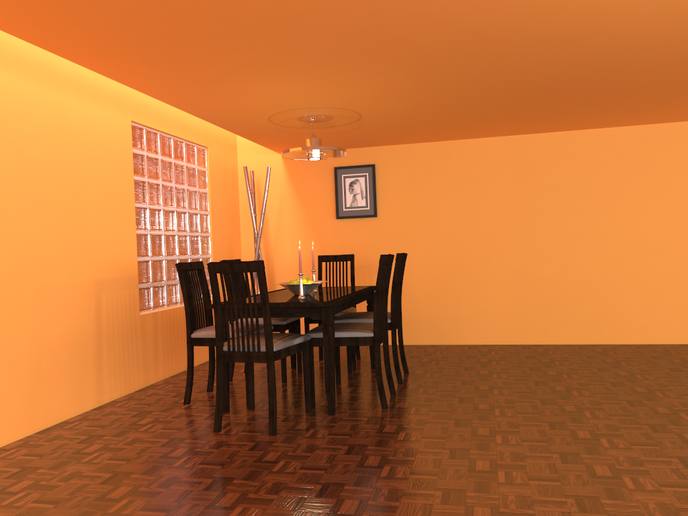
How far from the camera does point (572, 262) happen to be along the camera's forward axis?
4784 millimetres

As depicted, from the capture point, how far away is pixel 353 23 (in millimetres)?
2324

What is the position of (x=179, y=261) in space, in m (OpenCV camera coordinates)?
(-1.21, 0.02, 4.36)

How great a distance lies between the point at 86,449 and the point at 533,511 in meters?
1.89

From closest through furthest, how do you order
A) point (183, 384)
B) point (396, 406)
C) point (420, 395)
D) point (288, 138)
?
1. point (396, 406)
2. point (420, 395)
3. point (183, 384)
4. point (288, 138)

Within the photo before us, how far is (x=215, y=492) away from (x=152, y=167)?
2585mm

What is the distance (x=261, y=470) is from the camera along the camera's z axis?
228 cm

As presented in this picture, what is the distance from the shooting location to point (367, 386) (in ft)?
11.8

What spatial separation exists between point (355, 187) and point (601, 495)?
360 centimetres

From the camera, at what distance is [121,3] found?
206cm

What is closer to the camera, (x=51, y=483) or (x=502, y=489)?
(x=502, y=489)

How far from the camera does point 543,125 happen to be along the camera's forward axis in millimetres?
4523

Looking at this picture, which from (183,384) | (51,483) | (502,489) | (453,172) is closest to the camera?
(502,489)

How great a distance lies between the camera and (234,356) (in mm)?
2797

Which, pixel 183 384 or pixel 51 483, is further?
pixel 183 384

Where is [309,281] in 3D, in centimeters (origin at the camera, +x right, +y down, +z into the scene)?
(-21, 14, 354)

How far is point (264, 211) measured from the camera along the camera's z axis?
5053mm

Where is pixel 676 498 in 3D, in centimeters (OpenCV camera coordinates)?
(106, 76, 189)

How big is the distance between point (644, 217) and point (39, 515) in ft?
14.6

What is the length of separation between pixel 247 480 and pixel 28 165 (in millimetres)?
1898

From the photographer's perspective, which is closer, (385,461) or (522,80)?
(385,461)

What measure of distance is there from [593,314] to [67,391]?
150 inches

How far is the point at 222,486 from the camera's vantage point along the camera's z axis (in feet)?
7.04
